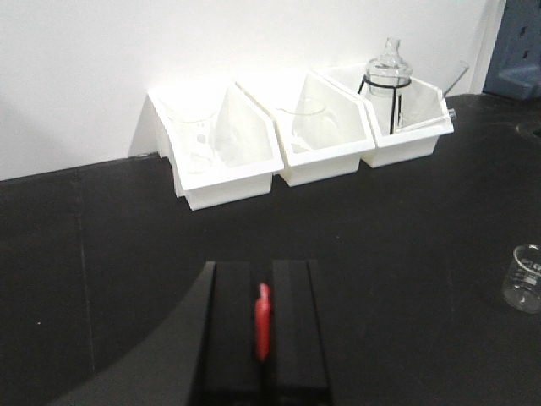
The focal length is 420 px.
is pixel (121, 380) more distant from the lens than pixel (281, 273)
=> no
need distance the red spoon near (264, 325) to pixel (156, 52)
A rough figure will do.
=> 26 inches
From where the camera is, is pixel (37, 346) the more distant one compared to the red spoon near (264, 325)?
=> yes
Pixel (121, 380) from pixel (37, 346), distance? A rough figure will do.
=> 17 inches
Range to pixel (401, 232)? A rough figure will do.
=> 23 inches
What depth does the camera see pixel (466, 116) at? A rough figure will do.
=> 35 inches
